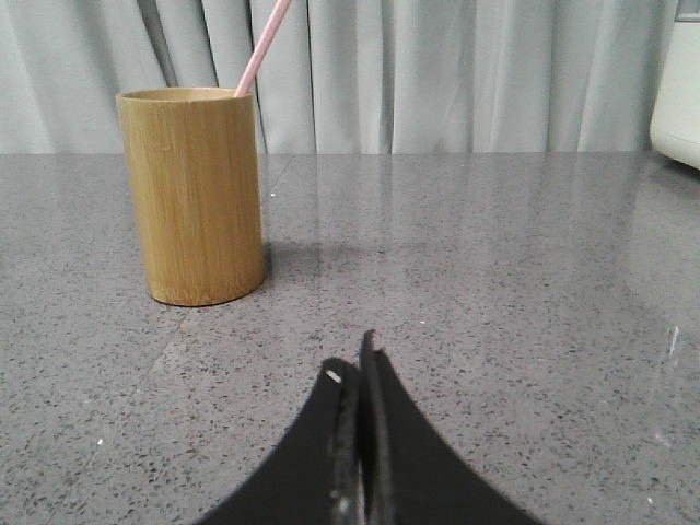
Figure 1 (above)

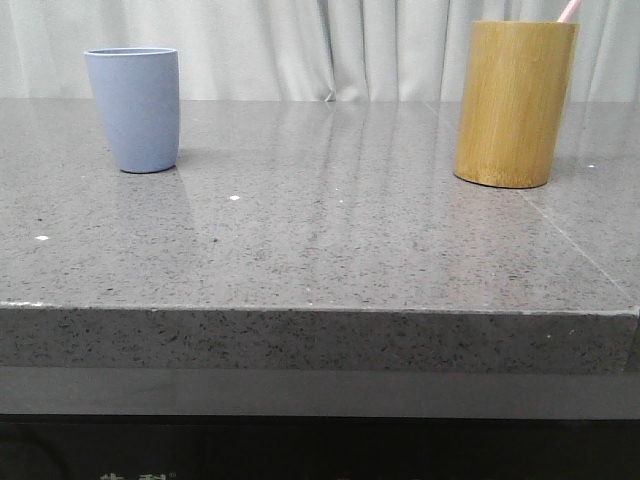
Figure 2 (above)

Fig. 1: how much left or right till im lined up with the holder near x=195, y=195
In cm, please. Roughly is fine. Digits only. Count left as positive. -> 9
